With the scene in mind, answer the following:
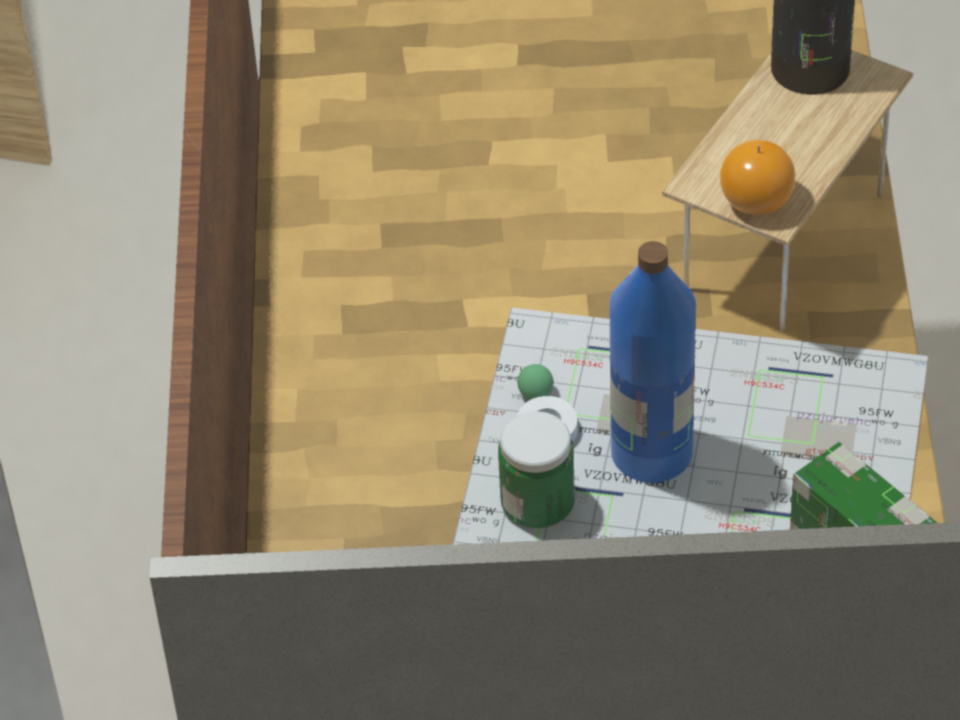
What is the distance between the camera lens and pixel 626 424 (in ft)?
10.573

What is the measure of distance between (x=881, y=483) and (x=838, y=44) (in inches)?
23.02

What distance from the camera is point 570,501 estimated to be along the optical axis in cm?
323.7

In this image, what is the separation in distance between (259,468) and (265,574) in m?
0.828

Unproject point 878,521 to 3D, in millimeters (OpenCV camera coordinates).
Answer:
(383, 155, 2973)

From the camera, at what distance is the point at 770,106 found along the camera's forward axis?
3398 millimetres

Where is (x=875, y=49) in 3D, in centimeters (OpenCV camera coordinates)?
(64.4, -50.6, 503.7)

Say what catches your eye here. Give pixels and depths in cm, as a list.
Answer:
- jar [536,470]: 317.1 cm
- ball [535,381]: 333.2 cm

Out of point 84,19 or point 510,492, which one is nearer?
point 510,492

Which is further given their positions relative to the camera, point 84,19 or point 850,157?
point 84,19

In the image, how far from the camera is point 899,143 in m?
4.894

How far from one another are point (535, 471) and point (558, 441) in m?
0.040

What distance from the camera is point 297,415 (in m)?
3.363

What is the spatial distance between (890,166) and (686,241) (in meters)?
1.531

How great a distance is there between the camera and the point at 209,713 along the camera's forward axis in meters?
2.637

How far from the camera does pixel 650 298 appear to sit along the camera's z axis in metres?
3.090

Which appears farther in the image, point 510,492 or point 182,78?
point 182,78

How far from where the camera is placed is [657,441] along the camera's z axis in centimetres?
322.8
